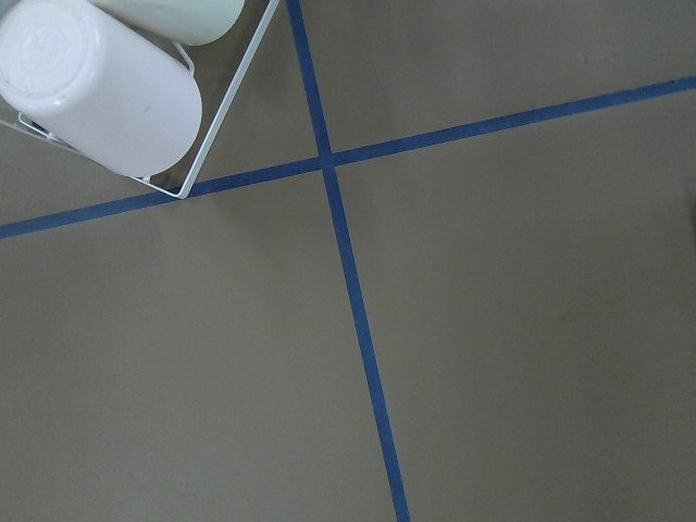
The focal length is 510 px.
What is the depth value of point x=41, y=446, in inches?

15.3

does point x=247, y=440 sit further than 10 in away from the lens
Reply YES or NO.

YES

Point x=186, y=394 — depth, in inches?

15.2

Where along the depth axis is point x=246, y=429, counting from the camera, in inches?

15.1

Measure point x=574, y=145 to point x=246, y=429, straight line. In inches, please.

12.9

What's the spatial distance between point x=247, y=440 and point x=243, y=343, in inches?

2.9

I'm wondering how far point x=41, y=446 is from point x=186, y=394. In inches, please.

4.7

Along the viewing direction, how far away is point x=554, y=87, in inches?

14.9

